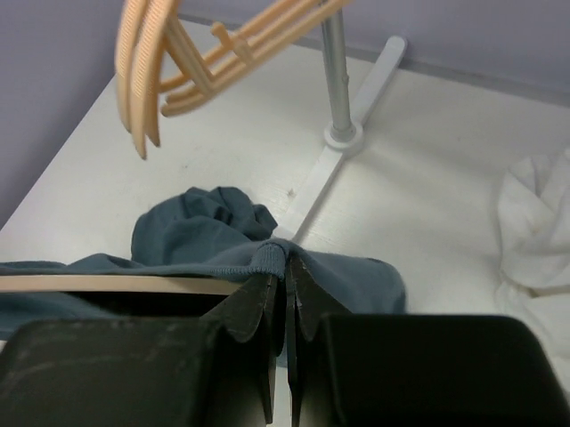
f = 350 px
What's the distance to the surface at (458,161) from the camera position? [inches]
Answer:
Measured from the camera, the surface at (458,161) is 18.5 inches away.
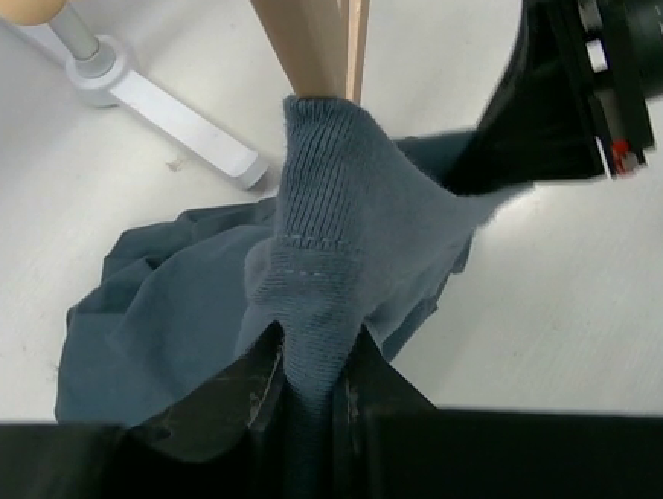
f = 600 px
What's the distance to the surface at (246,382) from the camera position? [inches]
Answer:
Measured from the camera, the surface at (246,382) is 3.6 inches away.
